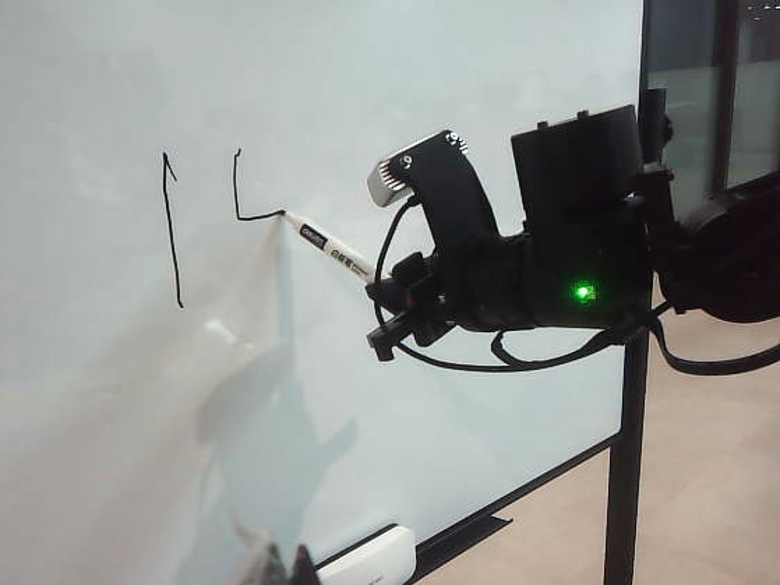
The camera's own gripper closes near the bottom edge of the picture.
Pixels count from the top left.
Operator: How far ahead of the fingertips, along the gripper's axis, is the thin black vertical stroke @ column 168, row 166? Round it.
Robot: 16 inches ahead.
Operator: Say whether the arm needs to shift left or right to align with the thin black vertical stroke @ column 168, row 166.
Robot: I'd say left.
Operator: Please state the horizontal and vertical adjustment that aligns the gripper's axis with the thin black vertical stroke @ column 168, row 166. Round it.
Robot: Move the gripper 5 inches to the left and 2 inches down.
